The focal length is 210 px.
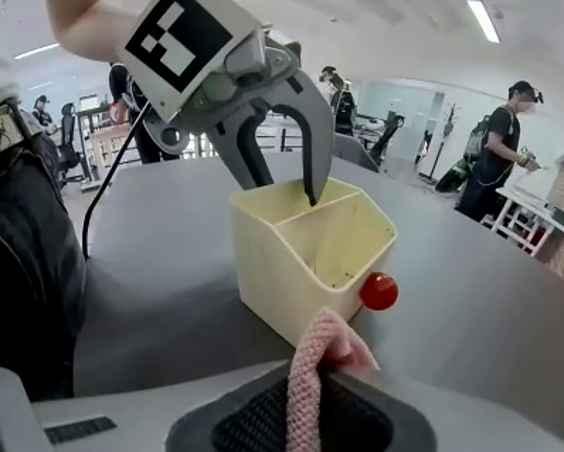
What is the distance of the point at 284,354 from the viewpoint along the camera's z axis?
0.156m

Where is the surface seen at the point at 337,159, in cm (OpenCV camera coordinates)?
(23.5, -29.1, 89.0)

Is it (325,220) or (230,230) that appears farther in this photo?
(230,230)

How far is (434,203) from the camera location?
1.793 ft

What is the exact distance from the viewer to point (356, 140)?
1.203 m

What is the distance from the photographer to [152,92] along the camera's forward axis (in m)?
0.136

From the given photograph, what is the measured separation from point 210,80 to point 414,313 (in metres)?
0.290

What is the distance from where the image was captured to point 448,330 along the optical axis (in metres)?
0.173

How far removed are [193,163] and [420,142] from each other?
17.224 feet

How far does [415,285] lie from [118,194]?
592 millimetres

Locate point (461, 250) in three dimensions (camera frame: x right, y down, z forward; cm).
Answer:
(34.1, 3.8, 32.5)

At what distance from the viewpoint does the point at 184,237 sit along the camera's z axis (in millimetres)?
299

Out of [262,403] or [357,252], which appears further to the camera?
[357,252]

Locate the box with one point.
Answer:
[305,255]

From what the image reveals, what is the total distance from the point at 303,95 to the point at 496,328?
1.096 feet

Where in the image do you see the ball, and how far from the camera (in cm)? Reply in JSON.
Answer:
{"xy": [379, 291], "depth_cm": 15.2}

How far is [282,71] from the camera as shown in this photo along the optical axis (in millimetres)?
143

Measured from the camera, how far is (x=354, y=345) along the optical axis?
0.090 meters

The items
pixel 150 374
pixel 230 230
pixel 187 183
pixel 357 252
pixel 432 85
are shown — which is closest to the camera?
pixel 150 374
